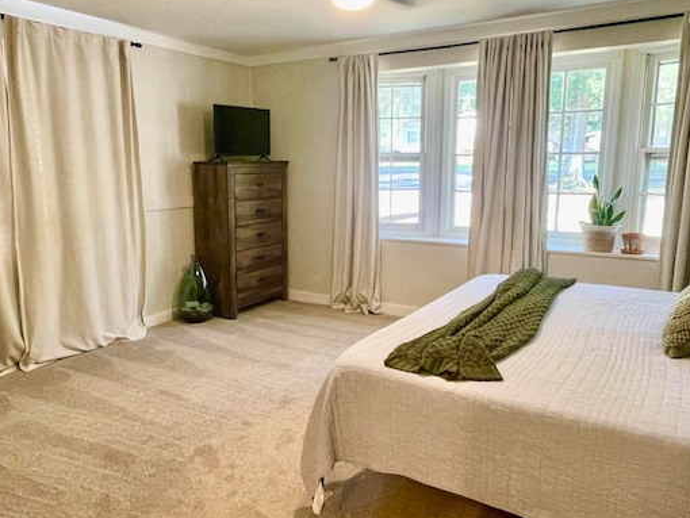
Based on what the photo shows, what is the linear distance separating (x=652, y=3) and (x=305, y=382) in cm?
320

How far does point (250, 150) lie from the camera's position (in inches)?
181

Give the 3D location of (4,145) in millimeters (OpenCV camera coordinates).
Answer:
(-2077, -694, 3103)

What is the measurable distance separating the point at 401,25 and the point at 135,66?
202cm

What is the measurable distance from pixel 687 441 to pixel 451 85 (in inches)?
141

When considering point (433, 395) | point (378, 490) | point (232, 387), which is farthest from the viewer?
point (232, 387)

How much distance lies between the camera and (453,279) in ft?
14.4

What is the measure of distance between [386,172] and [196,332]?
6.98ft

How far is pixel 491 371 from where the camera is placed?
1724 mm

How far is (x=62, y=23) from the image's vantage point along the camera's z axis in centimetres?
337

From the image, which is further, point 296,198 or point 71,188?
point 296,198

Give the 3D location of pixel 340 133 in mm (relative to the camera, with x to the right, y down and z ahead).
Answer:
(-46, -1087, 4568)

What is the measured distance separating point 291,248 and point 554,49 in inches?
108

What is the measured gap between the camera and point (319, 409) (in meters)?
1.88

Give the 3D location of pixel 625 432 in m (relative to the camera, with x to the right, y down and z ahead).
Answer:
(0.73, 0.45, 1.43)

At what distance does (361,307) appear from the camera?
4707 mm

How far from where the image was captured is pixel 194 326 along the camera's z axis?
4.24 m

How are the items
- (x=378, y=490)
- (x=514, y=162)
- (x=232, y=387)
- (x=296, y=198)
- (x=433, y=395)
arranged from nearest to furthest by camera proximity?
1. (x=433, y=395)
2. (x=378, y=490)
3. (x=232, y=387)
4. (x=514, y=162)
5. (x=296, y=198)

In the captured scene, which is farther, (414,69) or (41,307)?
(414,69)

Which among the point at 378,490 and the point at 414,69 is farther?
the point at 414,69

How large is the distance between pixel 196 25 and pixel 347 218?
1.93 metres

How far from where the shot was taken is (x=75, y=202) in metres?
3.49

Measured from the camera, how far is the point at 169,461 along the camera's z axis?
2.29 meters
